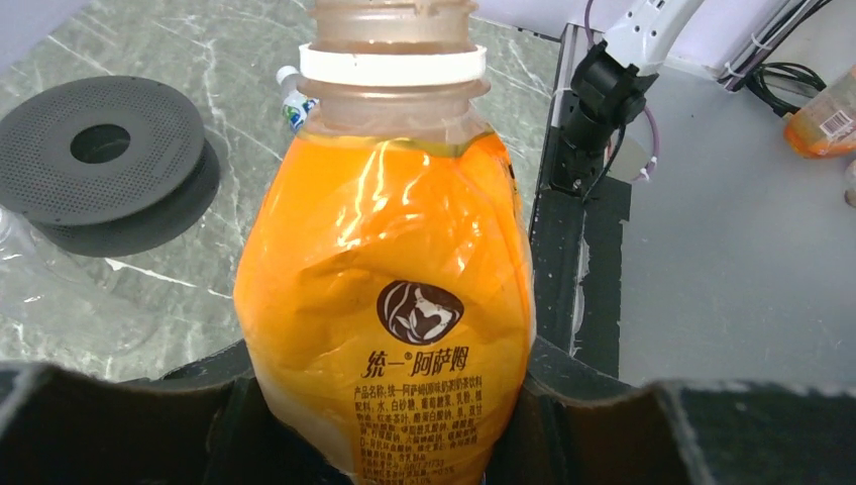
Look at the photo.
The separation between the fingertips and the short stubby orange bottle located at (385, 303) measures 8.9 cm.
